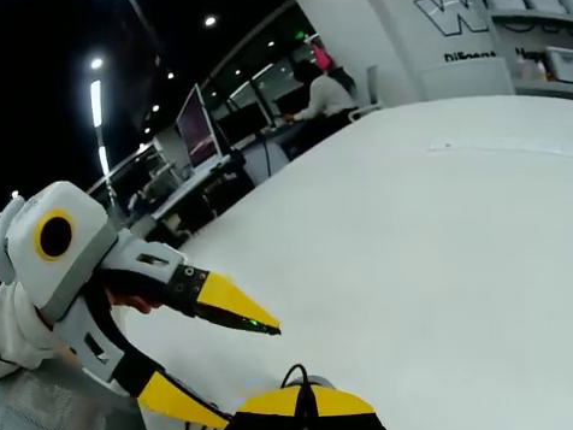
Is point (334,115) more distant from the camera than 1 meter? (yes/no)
yes
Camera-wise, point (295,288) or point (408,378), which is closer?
point (408,378)
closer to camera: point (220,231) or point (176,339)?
point (176,339)
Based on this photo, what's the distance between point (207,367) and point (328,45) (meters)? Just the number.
2.657
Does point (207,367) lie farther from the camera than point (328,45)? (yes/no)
no
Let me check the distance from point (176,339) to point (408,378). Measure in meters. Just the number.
0.269
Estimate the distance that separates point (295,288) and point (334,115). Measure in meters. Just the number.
2.020
